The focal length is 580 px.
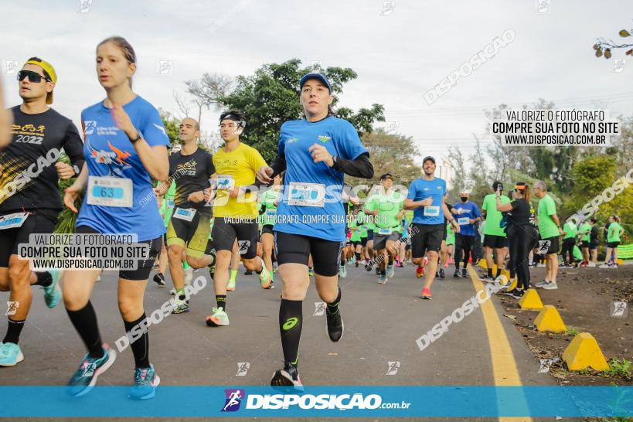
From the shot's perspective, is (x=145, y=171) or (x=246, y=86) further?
(x=246, y=86)

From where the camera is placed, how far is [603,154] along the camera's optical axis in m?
45.1

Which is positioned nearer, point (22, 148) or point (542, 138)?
point (22, 148)

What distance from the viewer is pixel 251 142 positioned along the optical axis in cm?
3256

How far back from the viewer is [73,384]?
3842mm

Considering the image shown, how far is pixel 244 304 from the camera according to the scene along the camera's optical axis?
8522mm

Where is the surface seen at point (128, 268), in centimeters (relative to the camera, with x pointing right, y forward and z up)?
(-125, 383, -38)

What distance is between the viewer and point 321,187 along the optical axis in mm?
4519

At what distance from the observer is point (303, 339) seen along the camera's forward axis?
19.4ft

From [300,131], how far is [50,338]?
3297 millimetres

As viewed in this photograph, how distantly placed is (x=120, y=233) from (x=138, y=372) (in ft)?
3.12

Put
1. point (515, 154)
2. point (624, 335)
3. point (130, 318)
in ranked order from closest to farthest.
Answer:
1. point (130, 318)
2. point (624, 335)
3. point (515, 154)

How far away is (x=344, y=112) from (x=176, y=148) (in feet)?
83.3

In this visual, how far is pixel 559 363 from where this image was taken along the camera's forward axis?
5.22 metres

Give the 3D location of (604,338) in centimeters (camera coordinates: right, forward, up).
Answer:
(329, 658, -145)

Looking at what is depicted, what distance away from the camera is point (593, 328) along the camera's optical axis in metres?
7.32

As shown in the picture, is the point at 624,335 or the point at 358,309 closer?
the point at 624,335

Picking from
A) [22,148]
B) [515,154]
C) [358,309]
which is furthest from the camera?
[515,154]

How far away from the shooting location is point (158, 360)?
4939mm

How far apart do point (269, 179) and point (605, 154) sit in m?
44.7

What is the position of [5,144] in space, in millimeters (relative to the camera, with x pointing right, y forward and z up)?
(-710, 1312, 151)

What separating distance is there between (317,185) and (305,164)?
20cm

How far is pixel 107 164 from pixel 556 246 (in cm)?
1028
